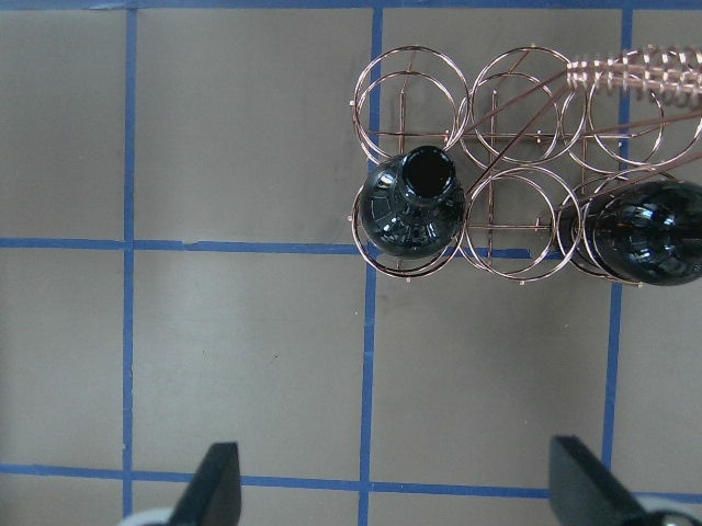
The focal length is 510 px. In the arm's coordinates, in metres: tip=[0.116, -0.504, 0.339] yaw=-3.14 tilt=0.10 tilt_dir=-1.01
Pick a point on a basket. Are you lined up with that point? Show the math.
Basket: at (636, 71)
Going straight down, the gripper lands at: (386, 319)
Error right in the picture ≈ 0.085 m
Error up in the picture ≈ 0.123 m
Picture right, in the arm's axes = (cos(yaw), sin(yaw)) = (cos(-3.14), sin(-3.14)) = (-1.000, -0.002)
Picture up, in the arm's axes = (-sin(yaw), cos(yaw)) = (0.002, -1.000)
Move = error right × picture right + error up × picture up = 0.085 × (-1.000, -0.002) + 0.123 × (0.002, -1.000) = (-0.085, -0.123) m
Target = tip + move = (0.116, -0.504) + (-0.085, -0.123) = (0.031, -0.627) m
Length of the move = √((-0.085)² + (-0.123)²) = 0.150 m
Lined up (within 0.02 m)? 0.150 ≥ 0.02, so no
